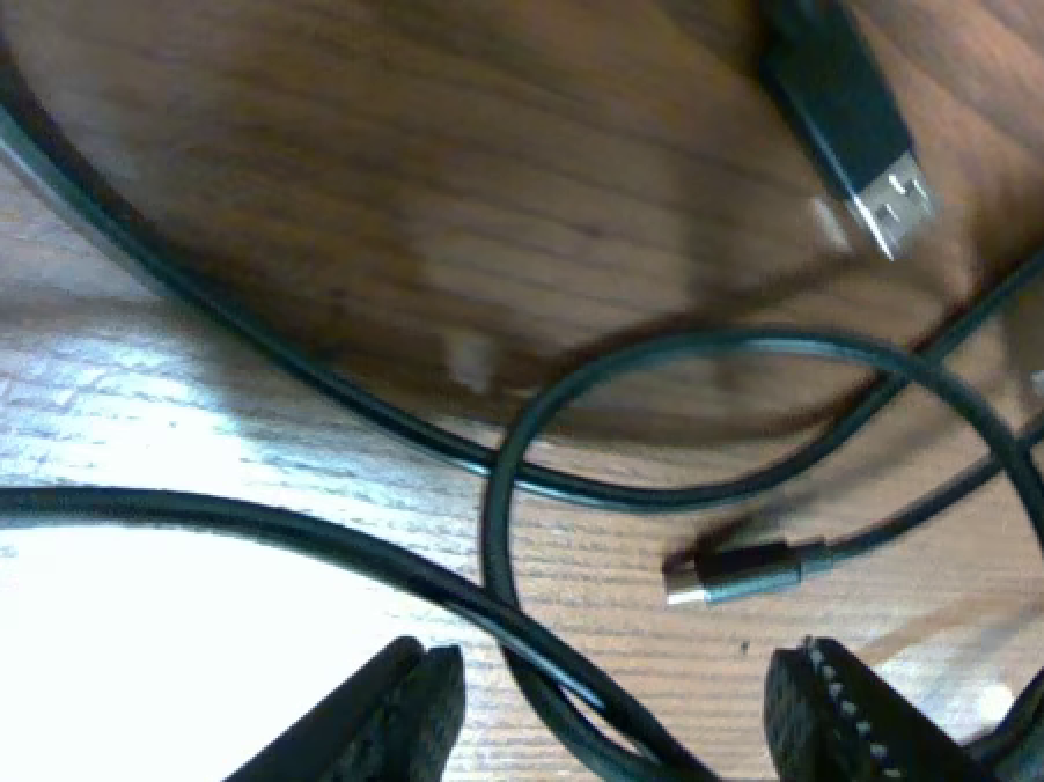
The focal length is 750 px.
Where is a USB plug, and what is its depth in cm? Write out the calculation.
Pixel: (825, 82)
Edge pixels: (804, 143), (893, 97)
Span in the image = √((893 − 804)² + (143 − 97)²) = 100 px
True span ≈ 1.6 cm
Distance from the camera = focal length × true span / span in the image = 750 × 1.6 / 100 = 12.0 cm
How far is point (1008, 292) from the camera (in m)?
0.144
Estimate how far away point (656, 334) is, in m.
0.125
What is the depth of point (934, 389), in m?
0.130
